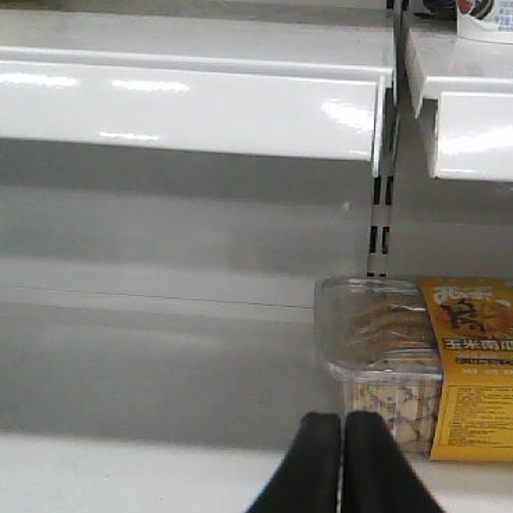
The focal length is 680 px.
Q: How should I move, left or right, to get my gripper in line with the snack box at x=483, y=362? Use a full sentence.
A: Relative to the gripper, the snack box at x=483, y=362 is on the right.
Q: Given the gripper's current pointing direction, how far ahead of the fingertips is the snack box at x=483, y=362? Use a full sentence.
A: Projected onto the approach axis, the distance from the fingertips to the snack box at x=483, y=362 comes to 31 cm.
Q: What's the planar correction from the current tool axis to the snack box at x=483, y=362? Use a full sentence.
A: In the end effector's frame, pointing the fingers straight at the snack box at x=483, y=362 calls for a shift of 10 cm to the right and 14 cm down.
